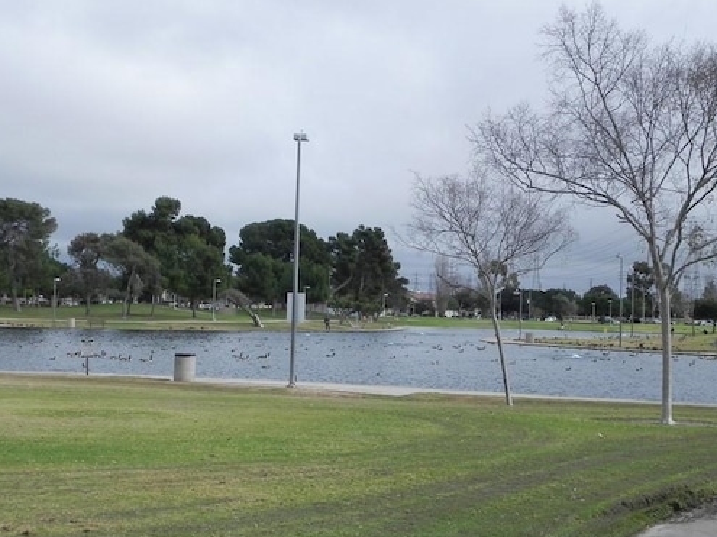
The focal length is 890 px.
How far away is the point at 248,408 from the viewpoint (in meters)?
19.1

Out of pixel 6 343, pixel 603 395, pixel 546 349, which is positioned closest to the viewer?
pixel 603 395

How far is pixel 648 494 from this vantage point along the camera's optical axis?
1049 cm

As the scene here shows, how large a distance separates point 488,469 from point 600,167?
10785mm

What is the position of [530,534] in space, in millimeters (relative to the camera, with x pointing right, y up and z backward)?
(1629, -2520, -8394)

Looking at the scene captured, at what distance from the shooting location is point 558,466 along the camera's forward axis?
1210 centimetres

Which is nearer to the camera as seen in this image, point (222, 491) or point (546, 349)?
point (222, 491)

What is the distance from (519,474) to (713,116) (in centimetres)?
1102

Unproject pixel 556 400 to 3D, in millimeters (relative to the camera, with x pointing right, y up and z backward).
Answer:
(5957, -3963, -26822)

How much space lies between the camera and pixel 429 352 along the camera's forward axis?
6843 centimetres

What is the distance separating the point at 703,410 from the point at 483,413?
8479 millimetres

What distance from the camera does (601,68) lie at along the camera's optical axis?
20084 millimetres

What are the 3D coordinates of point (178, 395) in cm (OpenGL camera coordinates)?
(-462, -328, -2280)

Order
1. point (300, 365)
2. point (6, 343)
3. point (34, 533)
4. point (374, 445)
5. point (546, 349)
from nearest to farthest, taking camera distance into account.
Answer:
1. point (34, 533)
2. point (374, 445)
3. point (300, 365)
4. point (6, 343)
5. point (546, 349)

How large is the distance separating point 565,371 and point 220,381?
977 inches

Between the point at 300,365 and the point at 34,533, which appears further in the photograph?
the point at 300,365

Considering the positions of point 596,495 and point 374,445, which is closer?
point 596,495

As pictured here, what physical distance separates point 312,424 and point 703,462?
257 inches

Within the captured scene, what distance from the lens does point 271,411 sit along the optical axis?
1853 centimetres

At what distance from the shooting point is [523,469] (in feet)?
38.5

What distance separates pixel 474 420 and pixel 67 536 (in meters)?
11.3

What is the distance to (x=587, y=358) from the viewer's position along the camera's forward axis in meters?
63.3

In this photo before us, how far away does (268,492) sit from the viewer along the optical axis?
9.62 meters
